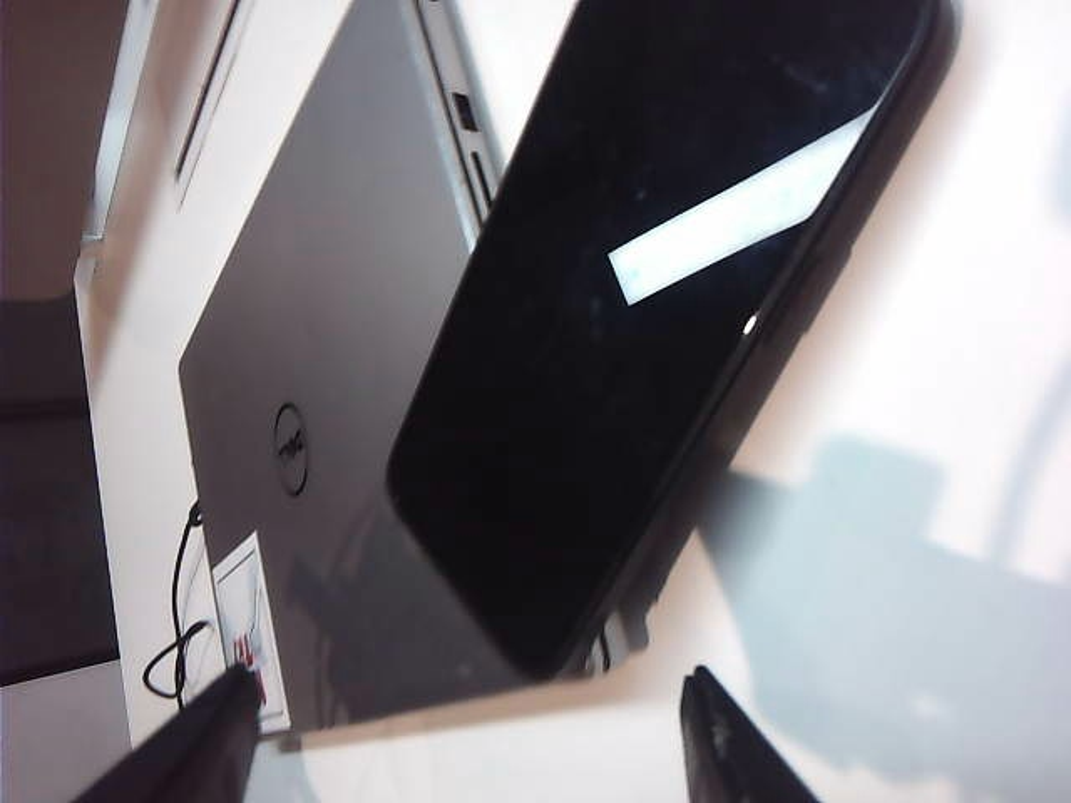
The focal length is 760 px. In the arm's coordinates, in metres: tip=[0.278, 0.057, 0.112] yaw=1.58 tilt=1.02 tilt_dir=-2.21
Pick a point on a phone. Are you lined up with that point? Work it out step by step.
Phone: at (712, 146)
Going straight down, the gripper lands at: (844, 598)
Error right in the image ≈ -0.021 m
Error up in the image ≈ 0.088 m
Image right, in the arm's axes = (cos(yaw), sin(yaw)) = (cos(1.58), sin(1.58)) = (-0.009, 1.000)
Image up, in the arm's axes = (-sin(yaw), cos(yaw)) = (-1.000, -0.009)
Move = error right * image right + error up * image up = -0.021 * (-0.009, 1.000) + 0.088 * (-1.000, -0.009) = (-0.088, -0.022) m
New position = tip + move = (0.278, 0.057) + (-0.088, -0.022) = (0.190, 0.035) m
Length of the move = sqrt((-0.088)^2 + (-0.022)^2) = 0.091 m
Lined up (within 0.02 m)? 0.091 >= 0.02, so no
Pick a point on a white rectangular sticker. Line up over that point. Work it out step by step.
White rectangular sticker: at (246, 631)
Going straight down, the gripper lands at: (844, 598)
Error right in the image ≈ -0.322 m
Error up in the image ≈ -0.087 m
Image right, in the arm's axes = (cos(yaw), sin(yaw)) = (cos(1.58), sin(1.58)) = (-0.009, 1.000)
Image up, in the arm's axes = (-sin(yaw), cos(yaw)) = (-1.000, -0.009)
Move = error right * image right + error up * image up = -0.322 * (-0.009, 1.000) + (-0.087) * (-1.000, -0.009) = (0.090, -0.321) m
New position = tip + move = (0.278, 0.057) + (0.090, -0.321) = (0.368, -0.264) m
Length of the move = sqrt(0.090^2 + (-0.321)^2) = 0.333 m
Lined up already (within 0.02 m)? 0.333 >= 0.02, so no
